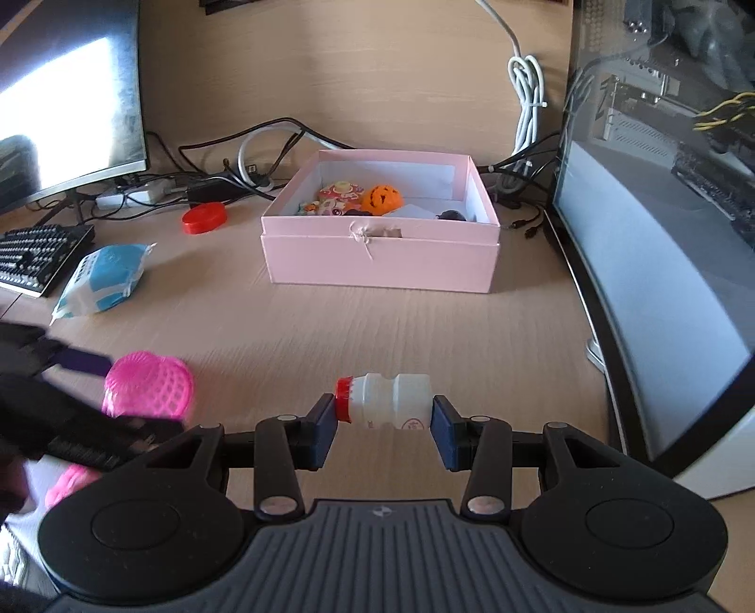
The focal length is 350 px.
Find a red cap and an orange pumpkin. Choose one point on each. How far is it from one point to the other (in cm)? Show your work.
Red cap: pixel (344, 399), depth ≈ 13.0 cm
Orange pumpkin: pixel (382, 198), depth ≈ 39.0 cm
Difference in the image plane ≈ 17.0 cm
Depth difference = 39.0 - 13.0 = 26.0 cm
Distance = √(difference in the image plane² + depth difference²) = √(17.0² + 26.0²) = 31.1 cm
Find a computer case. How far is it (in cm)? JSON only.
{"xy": [670, 227], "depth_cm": 15.3}
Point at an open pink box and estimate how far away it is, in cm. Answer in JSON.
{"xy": [380, 262], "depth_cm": 28.9}
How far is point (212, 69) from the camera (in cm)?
39.1
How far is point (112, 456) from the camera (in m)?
0.113
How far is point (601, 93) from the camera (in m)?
0.260
